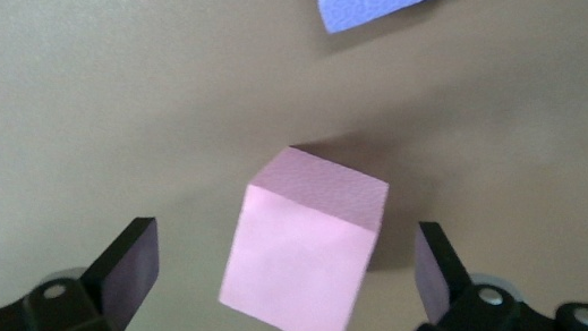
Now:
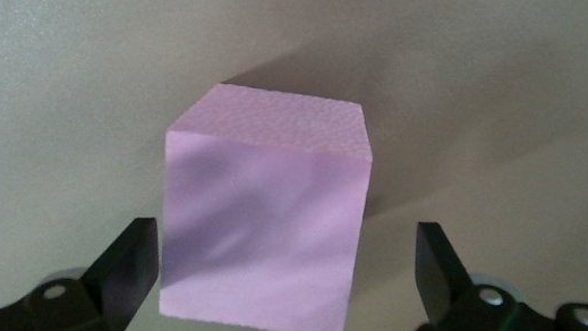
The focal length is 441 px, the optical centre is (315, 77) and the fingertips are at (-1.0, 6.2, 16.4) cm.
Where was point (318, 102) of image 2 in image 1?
[356, 176]
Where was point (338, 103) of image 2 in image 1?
[370, 180]
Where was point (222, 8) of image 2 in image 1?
[301, 94]
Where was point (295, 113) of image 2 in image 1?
[335, 184]
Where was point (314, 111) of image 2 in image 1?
[350, 184]
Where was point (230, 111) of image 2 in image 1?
[291, 174]
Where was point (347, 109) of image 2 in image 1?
[375, 187]
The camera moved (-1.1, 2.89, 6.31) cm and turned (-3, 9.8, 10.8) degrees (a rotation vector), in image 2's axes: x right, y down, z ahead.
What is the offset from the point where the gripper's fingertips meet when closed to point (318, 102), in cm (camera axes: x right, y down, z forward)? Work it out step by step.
Same point in image 1: (356, 176)
Lens distortion: small
Without the rotation = (356, 176) rotated by (3, -9.8, -10.8) degrees = (296, 149)
Shift in y = 149 - 102 = 47 px
Pixels from centre = 149 - 77 = 72 px
Depth = (focal length · move down - pixels from centre · move ahead) / shift = (441 · 2.89 - 72 · 6.31) / 47 = (1274.49 - 454.32) / 47 = 820.17 / 47 = 17.5 cm
Right of the camera = (x - centre x) · depth / focal length = (318 - 315) · 17.5 / 441 = 0.1 cm
Down from the camera = (y - centre y) · depth / focal length = (102 - 77) · 17.5 / 441 = 1.0 cm
From the fingertips = (right, down, depth) - fingertips = (0.1, 1.0, 17.5) - (-1.0, 6.2, 16.4) = (1.1, -5.2, 1.1) cm
Would closing now pinch that exact spot? no
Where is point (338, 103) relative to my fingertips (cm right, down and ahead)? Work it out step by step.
Same point in image 1: (370, 180)
Lens distortion: small
Without the rotation = (370, 180) rotated by (3, -9.8, -10.8) degrees = (310, 150)
Shift in y = 150 - 103 = 47 px
Pixels from centre = 150 - 77 = 73 px
Depth = (focal length · move down - pixels from centre · move ahead) / shift = (441 · 2.89 - 73 · 6.31) / 47 = (1274.49 - 460.63) / 47 = 813.86 / 47 = 17.3 cm
Right of the camera = (x - centre x) · depth / focal length = (338 - 315) · 17.3 / 441 = 0.9 cm
Down from the camera = (y - centre y) · depth / focal length = (103 - 77) · 17.3 / 441 = 1.0 cm
From the fingertips = (right, down, depth) - fingertips = (0.9, 1.0, 17.3) - (-1.0, 6.2, 16.4) = (1.9, -5.2, 0.9) cm
Would closing now pinch that exact spot? no
